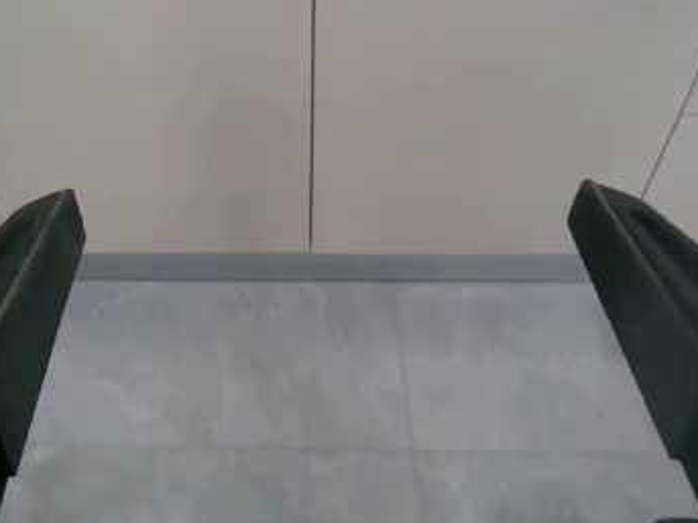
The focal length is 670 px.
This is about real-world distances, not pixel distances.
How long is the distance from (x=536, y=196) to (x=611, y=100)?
0.15 meters

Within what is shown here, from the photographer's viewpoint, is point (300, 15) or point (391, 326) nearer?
point (300, 15)

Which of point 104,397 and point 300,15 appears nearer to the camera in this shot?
point 300,15

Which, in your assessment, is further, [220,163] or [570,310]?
[570,310]

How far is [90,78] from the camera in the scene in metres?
0.69

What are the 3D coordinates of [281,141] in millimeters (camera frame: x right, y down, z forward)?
(-81, -142, 775)

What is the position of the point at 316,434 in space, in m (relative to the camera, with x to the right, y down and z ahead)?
(-0.044, 0.221, 0.853)

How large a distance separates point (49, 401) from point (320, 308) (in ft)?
1.32

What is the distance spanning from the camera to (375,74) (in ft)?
2.36

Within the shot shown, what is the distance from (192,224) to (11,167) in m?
0.24

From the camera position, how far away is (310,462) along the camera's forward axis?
0.82 metres

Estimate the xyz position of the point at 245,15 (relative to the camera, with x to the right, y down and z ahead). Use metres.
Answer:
(-0.106, -0.251, 0.657)

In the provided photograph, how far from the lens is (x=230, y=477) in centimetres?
80.2

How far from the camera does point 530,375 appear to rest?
3.077ft

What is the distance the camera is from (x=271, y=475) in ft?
2.65

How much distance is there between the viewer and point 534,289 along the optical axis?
1.05 meters

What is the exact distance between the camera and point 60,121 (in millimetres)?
729

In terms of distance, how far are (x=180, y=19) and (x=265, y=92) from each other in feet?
0.40

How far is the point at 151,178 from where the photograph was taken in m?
0.80

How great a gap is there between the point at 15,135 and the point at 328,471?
1.813 feet

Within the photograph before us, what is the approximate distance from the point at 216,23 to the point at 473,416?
1.909 feet
